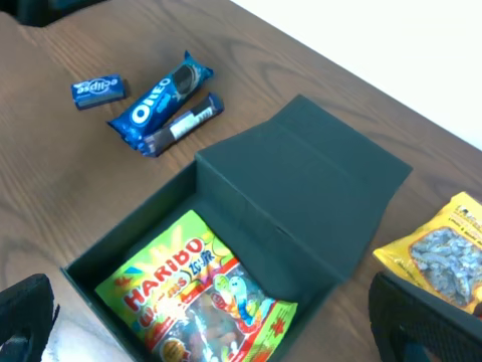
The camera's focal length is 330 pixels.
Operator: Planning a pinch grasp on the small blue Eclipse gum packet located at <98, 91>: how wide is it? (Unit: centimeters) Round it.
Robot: 4cm
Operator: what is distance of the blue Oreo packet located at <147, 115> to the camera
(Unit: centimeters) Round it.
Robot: 45cm
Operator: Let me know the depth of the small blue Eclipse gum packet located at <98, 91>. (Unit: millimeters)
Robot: 490mm
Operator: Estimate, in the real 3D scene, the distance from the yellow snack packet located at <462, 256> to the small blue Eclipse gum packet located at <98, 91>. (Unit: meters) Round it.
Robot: 0.52m
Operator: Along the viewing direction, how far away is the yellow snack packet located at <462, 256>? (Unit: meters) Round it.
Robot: 0.37m
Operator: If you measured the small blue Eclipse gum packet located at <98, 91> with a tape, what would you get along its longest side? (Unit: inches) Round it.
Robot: 3in
